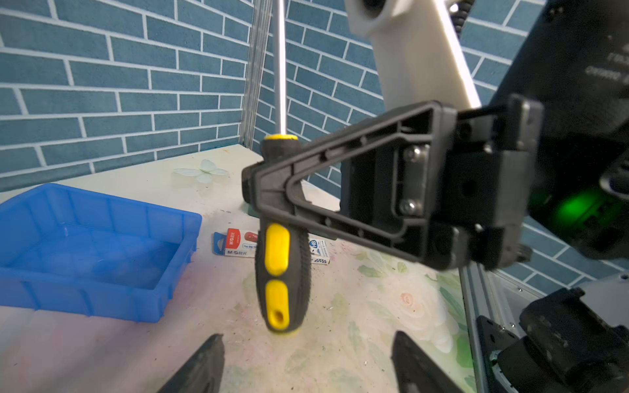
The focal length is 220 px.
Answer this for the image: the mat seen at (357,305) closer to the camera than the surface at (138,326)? no
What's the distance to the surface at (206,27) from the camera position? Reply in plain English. Roughly 51.4 cm from the viewpoint.
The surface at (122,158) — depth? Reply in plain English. It's roughly 47.8 cm from the lens.
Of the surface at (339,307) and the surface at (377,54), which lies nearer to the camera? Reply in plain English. The surface at (377,54) is in front.
